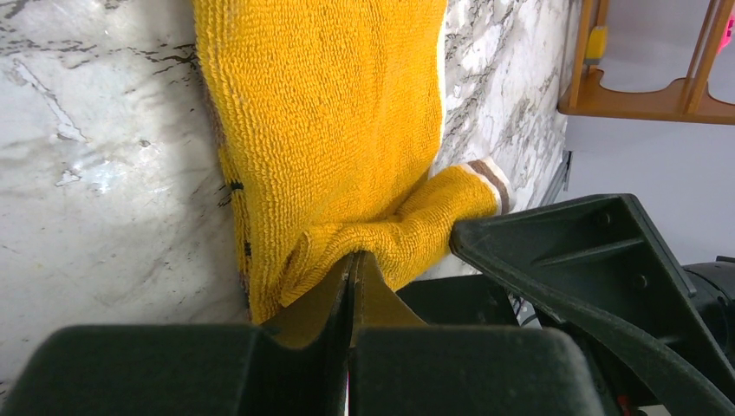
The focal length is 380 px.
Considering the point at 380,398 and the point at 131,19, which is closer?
the point at 380,398

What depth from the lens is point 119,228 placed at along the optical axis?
91mm

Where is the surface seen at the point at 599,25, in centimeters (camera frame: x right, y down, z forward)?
(36.9, -30.3, 60.0)

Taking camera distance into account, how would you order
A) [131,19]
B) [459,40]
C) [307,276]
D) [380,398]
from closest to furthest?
[380,398], [131,19], [307,276], [459,40]

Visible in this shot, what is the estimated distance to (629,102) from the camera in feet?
1.716

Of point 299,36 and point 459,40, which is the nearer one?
point 299,36

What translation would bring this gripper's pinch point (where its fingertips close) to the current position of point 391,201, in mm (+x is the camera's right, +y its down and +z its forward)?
(17, -24, 25)

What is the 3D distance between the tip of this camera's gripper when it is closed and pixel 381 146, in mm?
48

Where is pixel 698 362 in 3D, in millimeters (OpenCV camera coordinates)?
(119, 55, 136)

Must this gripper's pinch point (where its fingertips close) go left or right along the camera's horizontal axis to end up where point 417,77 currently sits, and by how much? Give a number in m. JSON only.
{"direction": "right", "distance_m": 0.028}

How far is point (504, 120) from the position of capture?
1.137ft

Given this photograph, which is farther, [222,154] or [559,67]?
[559,67]

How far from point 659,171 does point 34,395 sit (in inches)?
33.75

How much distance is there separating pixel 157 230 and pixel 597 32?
2.284 ft

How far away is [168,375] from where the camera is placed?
31 millimetres

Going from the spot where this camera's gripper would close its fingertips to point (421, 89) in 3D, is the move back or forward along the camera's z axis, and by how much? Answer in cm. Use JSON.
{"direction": "forward", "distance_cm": 2.7}

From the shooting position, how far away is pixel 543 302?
0.149m

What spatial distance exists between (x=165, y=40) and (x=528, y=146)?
432mm

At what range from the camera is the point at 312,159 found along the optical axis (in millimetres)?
115

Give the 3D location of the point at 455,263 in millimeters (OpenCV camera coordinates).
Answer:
(67, 41, 299)

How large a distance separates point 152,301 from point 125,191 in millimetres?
32

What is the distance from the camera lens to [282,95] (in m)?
0.106

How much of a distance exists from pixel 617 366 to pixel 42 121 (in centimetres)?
22.6

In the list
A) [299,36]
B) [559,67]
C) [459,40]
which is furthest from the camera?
[559,67]

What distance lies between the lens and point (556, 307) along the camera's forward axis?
0.148 meters

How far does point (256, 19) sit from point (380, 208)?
92 mm

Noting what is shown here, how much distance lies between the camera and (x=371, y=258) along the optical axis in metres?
0.134
